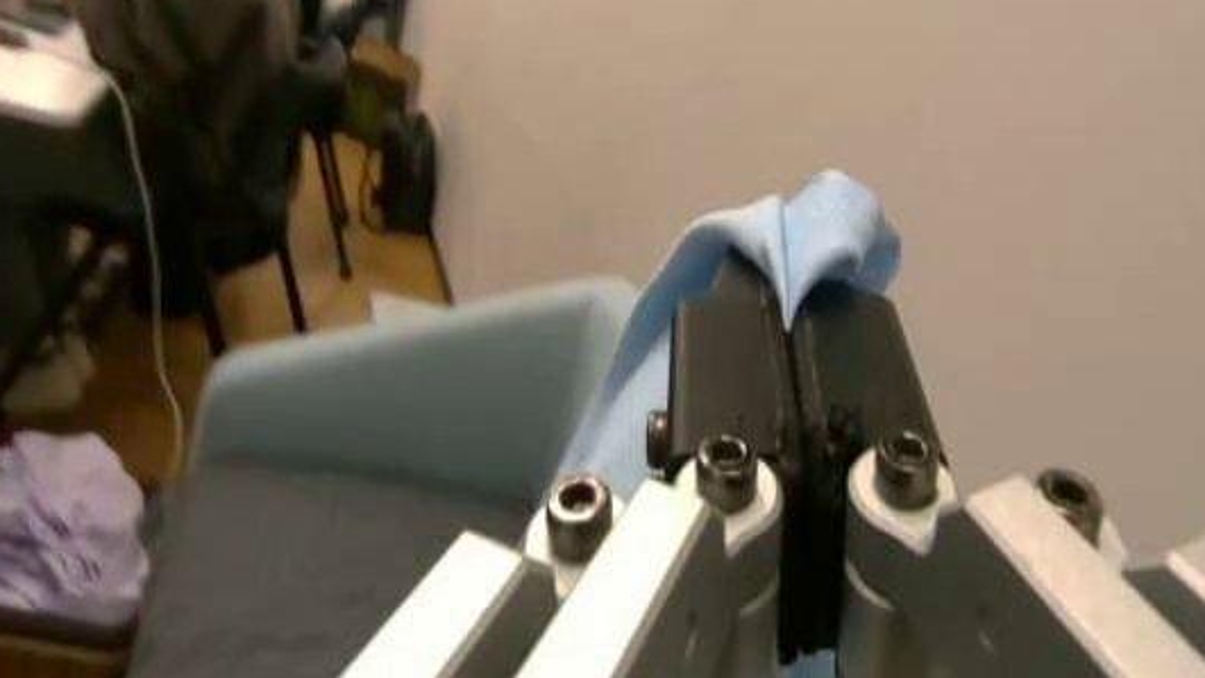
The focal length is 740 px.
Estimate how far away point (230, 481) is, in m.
1.086
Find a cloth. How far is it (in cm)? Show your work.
Location: (60, 509)
Edge pixels: (62, 438), (62, 615)
Size in pixels = 615 - 438 = 177 px
Physical size ≈ 25.2 cm
Depth = focal length · physical size / size in pixels = 740 · 25.2 / 177 = 105.4 cm
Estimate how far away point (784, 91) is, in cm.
125.4
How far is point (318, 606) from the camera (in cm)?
99.0
